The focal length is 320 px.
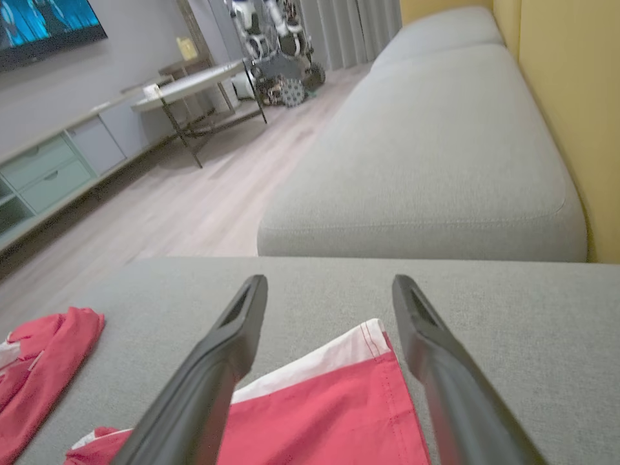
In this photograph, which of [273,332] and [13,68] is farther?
[13,68]

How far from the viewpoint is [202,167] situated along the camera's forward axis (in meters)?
2.16

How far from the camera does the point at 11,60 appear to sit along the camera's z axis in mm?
1976

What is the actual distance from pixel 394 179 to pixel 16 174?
6.873 feet

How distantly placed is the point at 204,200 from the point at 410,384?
1.64m

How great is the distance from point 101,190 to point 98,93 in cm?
71.3

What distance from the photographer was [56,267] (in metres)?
1.63

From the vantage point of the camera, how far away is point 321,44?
11.167 ft

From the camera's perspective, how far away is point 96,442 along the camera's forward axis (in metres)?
0.26

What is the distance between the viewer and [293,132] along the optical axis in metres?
2.19

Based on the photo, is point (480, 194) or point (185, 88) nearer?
point (480, 194)

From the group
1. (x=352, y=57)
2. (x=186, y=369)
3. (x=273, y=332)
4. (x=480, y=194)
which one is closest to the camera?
(x=186, y=369)

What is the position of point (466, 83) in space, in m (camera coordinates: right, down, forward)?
(0.416, -0.395, 0.850)

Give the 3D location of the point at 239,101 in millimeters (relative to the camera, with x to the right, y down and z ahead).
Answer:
(-734, -1362, 3485)

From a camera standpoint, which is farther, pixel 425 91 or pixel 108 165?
pixel 108 165

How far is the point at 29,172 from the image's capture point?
1806 mm

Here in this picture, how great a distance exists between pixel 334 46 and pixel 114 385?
144.94 inches

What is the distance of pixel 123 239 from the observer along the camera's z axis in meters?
1.63

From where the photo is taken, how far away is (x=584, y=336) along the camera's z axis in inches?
9.49

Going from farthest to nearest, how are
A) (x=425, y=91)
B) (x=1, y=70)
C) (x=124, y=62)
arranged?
(x=124, y=62) → (x=1, y=70) → (x=425, y=91)

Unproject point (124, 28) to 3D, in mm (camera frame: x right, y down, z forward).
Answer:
(-1475, -1625, 2687)

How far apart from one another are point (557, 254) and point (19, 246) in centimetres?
275.9

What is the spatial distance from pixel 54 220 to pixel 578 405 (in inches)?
111.71
